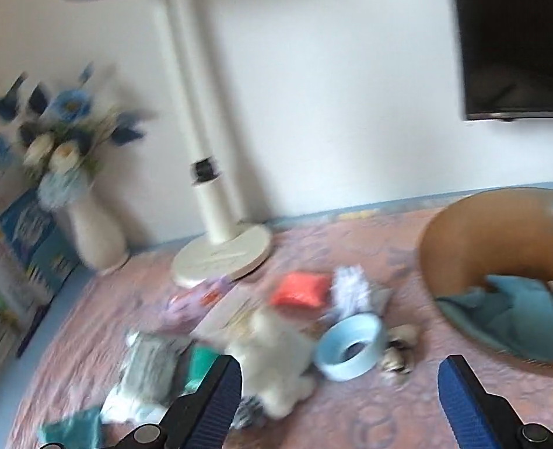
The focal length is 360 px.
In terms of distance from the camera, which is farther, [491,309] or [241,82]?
[241,82]

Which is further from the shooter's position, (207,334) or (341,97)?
(341,97)

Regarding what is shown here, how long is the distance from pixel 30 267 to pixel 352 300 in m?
0.62

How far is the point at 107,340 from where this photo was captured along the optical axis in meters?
0.45

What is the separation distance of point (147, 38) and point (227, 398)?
0.55 m

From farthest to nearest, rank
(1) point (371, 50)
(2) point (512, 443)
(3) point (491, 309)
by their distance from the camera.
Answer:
(1) point (371, 50) → (3) point (491, 309) → (2) point (512, 443)

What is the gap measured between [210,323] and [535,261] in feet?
1.26

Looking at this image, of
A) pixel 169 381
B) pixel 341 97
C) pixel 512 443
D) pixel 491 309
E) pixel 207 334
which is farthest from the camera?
pixel 341 97

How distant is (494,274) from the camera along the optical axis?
1.141 ft

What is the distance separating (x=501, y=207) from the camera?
367 millimetres

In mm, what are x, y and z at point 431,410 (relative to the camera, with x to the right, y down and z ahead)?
(126, 154, 250)

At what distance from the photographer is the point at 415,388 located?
0.28m

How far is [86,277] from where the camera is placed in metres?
0.65

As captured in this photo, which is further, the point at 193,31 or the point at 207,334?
the point at 193,31

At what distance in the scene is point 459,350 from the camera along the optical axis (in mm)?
290

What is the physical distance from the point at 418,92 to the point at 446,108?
1.99 inches

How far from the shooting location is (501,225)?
0.37 m

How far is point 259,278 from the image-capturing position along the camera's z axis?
1.552ft

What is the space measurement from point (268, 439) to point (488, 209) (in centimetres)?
34.7

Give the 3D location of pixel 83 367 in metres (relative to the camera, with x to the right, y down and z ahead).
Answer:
(-0.273, 0.181, 0.414)

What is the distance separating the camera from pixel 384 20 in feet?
1.40

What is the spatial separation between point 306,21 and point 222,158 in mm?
250

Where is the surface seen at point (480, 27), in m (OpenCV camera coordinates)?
(0.222, -0.242, 0.326)
